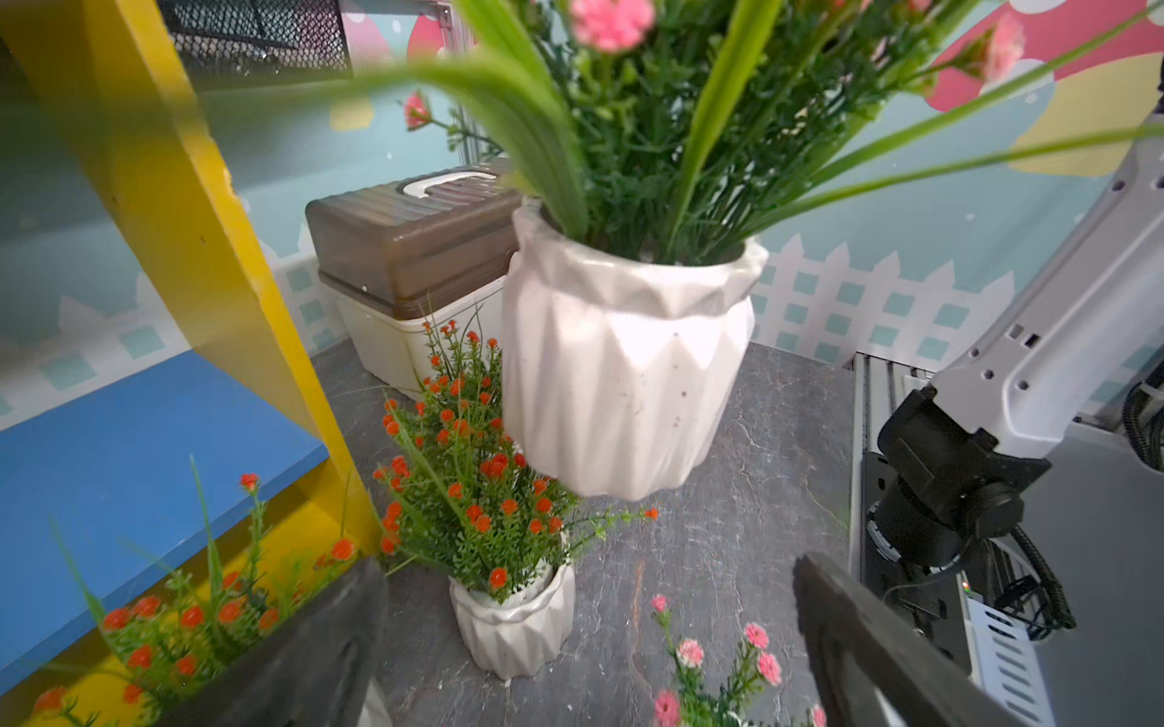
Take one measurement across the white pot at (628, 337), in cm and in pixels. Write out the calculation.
True size ~ 6.0 cm
Edges: (597, 494), (636, 262)
Apparent size = sqrt((636 - 597)**2 + (494 - 262)**2) = 235 px
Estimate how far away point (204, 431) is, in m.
0.282
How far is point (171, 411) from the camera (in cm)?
29.6
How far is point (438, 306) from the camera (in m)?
0.436
